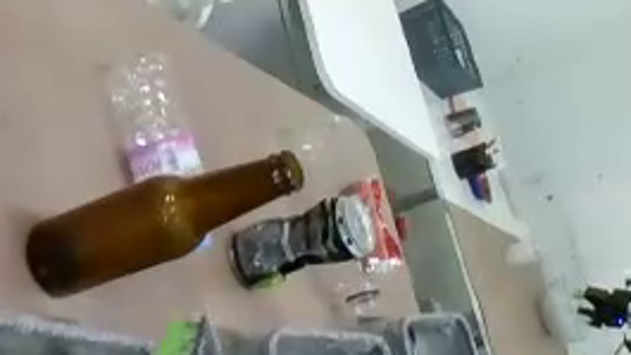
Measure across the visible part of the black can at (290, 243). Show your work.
Physical size ≈ 13.9 cm
Edge pixels: (231, 261), (373, 220)
Size in pixels = sqrt((373 - 231)^2 + (261 - 220)^2) = 148 px
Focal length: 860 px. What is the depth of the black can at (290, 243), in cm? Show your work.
Distance = focal length * physical size / size in pixels = 860 * 13.9 / 148 = 80.8 cm
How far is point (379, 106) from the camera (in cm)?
152.6
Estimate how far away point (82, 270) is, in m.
0.511
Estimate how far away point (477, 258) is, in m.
2.131
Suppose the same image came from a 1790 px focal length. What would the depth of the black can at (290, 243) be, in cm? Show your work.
Distance = focal length * physical size / size in pixels = 1790 * 13.9 / 148 = 168.1 cm
